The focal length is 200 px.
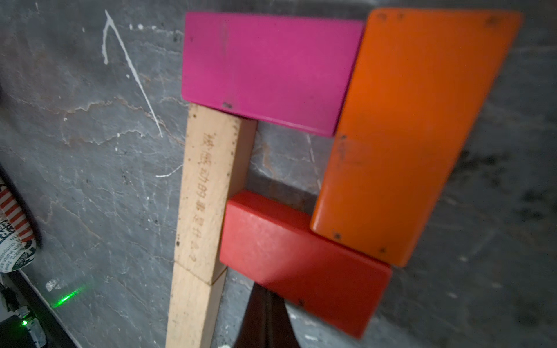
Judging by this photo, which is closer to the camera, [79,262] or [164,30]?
[164,30]

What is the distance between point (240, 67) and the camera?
0.211 feet

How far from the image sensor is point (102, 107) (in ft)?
0.403

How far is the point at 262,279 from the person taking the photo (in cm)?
7.8

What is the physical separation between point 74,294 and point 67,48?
22.6 centimetres

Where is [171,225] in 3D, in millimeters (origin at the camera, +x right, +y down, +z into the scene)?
(-58, 29, 118)

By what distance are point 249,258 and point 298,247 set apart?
22 millimetres

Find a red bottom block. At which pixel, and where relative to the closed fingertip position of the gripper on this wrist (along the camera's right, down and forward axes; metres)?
(304,264), offset (0.012, -0.021, -0.026)

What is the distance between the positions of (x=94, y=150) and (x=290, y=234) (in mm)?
150

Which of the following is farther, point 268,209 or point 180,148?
point 180,148

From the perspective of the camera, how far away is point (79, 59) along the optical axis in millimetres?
123

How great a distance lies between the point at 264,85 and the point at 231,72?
1.3 centimetres

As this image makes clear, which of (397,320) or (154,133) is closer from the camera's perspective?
(397,320)

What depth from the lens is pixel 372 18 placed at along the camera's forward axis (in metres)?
0.048

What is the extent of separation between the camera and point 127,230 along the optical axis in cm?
14.0

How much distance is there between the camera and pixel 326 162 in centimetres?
7.3

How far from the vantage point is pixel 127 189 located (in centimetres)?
12.9

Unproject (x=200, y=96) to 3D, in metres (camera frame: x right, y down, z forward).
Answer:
(-0.026, -0.027, 0.073)
